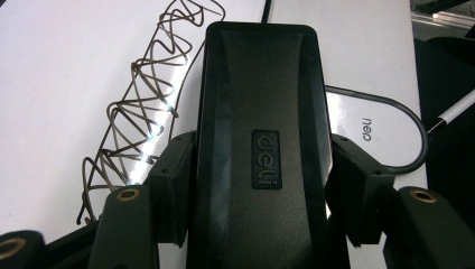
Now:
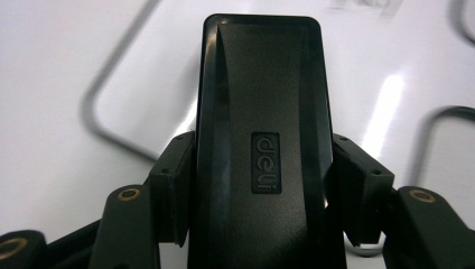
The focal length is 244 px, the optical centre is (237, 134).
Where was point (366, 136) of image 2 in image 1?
hidden
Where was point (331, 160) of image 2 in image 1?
on the gripper
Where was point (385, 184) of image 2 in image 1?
on the gripper
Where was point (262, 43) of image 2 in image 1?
moved
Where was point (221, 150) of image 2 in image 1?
moved
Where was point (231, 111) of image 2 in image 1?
moved
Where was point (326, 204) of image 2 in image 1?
moved
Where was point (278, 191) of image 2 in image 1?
moved
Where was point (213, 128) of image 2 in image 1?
moved
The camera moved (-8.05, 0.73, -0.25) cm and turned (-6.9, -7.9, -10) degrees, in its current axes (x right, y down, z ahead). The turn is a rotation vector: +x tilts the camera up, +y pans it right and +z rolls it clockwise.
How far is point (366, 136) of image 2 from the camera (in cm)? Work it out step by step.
Match in image 1: hidden, so can't triangulate
Depth by eye ~ 11.5 cm
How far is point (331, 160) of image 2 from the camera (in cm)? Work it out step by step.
Match in image 1: it moves with the camera, so can't triangulate
Depth by eye ~ 7.9 cm
